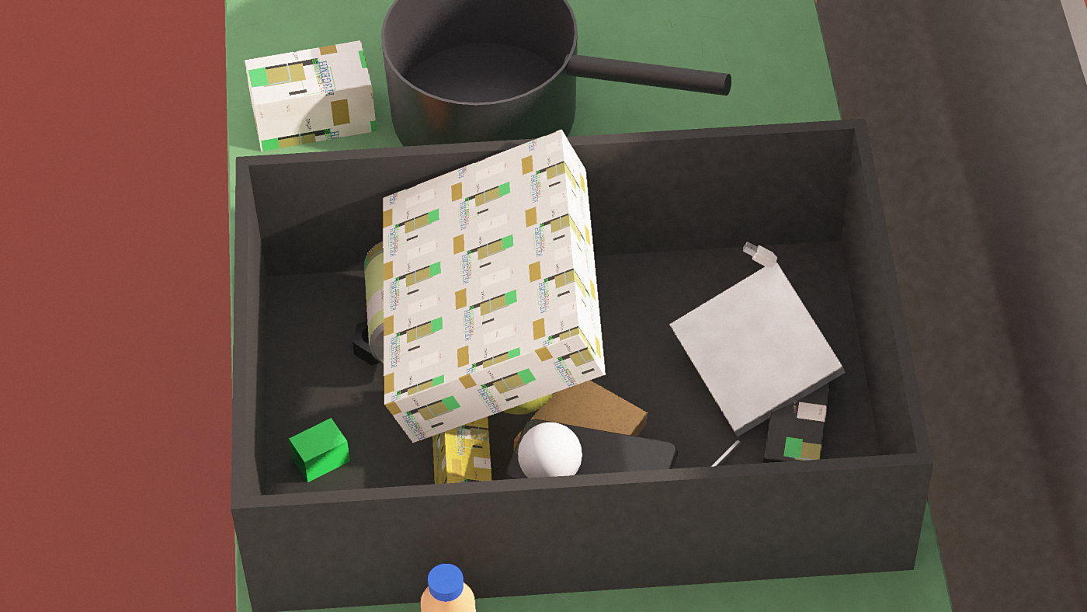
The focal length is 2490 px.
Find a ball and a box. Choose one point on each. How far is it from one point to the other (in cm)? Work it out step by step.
Ball: at (549, 451), depth ≈ 217.8 cm
Box: at (757, 348), depth ≈ 234.9 cm
Gap across the image ≈ 21.6 cm
Depth gap = 234.9 - 217.8 = 17.1 cm
Distance = sqrt(gap across the image^2 + depth gap^2) = sqrt(21.6^2 + 17.1^2) = 27.5 cm
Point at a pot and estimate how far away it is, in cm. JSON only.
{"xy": [499, 68], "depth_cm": 264.8}
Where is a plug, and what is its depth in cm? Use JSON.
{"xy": [760, 255], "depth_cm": 235.9}
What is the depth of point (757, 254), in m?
2.359
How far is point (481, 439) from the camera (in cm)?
230.4
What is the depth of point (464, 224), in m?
2.296
